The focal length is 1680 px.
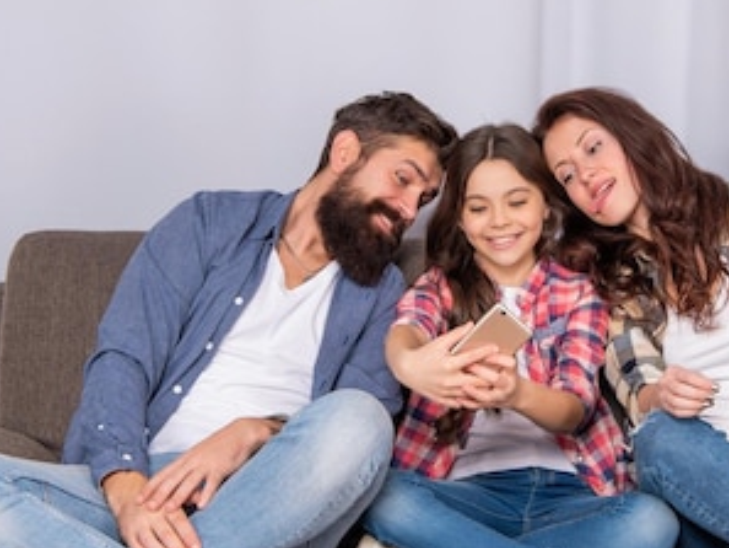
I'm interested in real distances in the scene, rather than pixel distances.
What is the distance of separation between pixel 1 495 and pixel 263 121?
139cm

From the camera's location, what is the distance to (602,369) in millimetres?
2629

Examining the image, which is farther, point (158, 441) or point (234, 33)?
point (234, 33)

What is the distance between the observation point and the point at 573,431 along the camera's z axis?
2533mm

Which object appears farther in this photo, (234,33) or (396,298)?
(234,33)

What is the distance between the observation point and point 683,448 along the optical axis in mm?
2284

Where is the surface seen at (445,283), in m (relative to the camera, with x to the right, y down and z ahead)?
(0.13, 0.02, 2.62)

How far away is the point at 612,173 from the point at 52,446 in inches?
39.9

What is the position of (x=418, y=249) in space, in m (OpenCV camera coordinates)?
(0.09, -0.04, 2.79)

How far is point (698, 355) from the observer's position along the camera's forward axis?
2.54 metres

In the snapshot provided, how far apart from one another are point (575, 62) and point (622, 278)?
85 centimetres

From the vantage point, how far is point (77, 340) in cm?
278

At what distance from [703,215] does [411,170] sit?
1.52ft

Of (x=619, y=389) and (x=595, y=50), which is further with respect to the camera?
(x=595, y=50)

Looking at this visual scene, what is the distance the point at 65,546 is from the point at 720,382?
1.02 meters

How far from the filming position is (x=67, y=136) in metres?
3.47

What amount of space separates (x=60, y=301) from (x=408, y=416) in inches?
24.3

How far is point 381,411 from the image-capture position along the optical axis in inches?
90.2

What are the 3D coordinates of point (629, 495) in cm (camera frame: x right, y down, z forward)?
(38, 32, 239)

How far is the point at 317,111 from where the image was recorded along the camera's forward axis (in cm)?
339

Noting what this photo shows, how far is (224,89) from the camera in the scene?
11.2 ft
